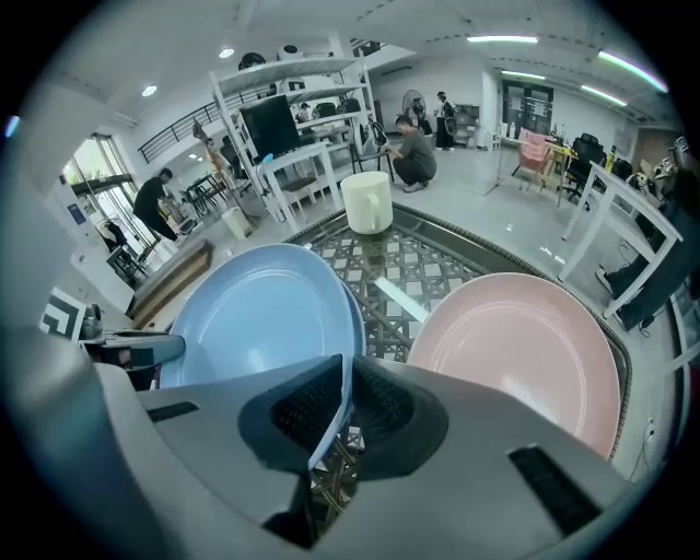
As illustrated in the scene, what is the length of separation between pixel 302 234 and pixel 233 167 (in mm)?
3237

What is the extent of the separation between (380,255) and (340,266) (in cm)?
6.9

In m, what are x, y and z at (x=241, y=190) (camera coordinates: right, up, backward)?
(-2.136, 1.669, -2.663)

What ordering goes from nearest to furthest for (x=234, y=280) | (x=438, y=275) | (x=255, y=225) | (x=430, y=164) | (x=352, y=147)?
(x=234, y=280)
(x=438, y=275)
(x=430, y=164)
(x=352, y=147)
(x=255, y=225)

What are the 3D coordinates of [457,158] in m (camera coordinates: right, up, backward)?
(2.223, 2.459, -2.633)

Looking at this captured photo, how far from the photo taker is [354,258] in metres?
0.280

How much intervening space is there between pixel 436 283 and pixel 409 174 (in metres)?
1.902

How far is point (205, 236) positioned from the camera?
193.8 centimetres

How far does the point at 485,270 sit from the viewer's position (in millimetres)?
204

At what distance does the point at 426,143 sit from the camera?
1417 millimetres

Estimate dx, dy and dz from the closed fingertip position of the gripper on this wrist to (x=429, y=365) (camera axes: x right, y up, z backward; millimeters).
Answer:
(78, -28, -24)

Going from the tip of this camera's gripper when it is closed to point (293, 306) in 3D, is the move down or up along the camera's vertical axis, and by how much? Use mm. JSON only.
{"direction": "up", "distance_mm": 25}

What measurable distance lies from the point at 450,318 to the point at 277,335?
0.170m

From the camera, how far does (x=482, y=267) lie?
20.8 cm

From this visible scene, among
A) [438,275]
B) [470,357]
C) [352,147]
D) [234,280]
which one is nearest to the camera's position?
[470,357]

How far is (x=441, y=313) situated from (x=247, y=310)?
0.639 feet

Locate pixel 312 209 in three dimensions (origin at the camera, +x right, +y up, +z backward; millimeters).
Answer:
(-484, 844, -1969)

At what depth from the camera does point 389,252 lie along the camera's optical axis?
273 millimetres

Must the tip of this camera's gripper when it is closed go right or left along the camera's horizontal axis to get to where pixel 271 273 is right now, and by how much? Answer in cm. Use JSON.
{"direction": "left", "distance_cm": 7.4}

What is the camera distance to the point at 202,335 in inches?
5.73

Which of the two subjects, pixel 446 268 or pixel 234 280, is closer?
pixel 234 280

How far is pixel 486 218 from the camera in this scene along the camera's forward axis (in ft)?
4.120

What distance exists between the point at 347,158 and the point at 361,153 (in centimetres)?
106.5

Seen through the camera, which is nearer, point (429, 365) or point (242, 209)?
point (429, 365)

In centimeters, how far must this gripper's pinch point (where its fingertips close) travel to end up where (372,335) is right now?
9.0

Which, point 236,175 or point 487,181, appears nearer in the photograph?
point 487,181

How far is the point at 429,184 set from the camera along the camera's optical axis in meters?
1.885
